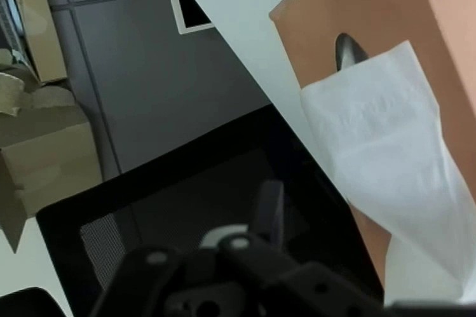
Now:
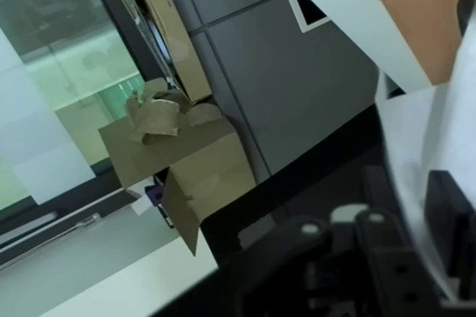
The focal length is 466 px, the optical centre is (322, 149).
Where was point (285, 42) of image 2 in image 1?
[160, 39]
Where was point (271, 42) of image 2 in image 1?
[144, 36]
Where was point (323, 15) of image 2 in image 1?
[207, 21]
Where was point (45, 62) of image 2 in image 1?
out of view
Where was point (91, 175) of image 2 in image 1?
out of view
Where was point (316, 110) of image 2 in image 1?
[181, 114]
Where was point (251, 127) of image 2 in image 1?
[108, 120]
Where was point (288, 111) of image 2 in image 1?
[151, 110]
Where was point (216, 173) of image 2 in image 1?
[57, 164]
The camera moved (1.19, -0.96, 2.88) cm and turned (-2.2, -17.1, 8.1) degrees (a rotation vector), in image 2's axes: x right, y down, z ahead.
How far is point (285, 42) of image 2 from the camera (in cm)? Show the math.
Match in image 1: (160, 39)
Lens distortion: small
Without the rotation = (160, 39) rotated by (2.2, 17.1, -8.1) degrees = (290, 40)
Shift in x = 290 - 285 = 5 px, too small to triangulate
Depth ≈ 137.1 cm
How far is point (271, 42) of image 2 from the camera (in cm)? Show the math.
Match in image 1: (144, 36)
Lens distortion: small
Without the rotation = (144, 36) rotated by (2.2, 17.1, -8.1) degrees = (276, 41)
Shift in x = 276 - 271 = 5 px, too small to triangulate
Depth ≈ 135.4 cm
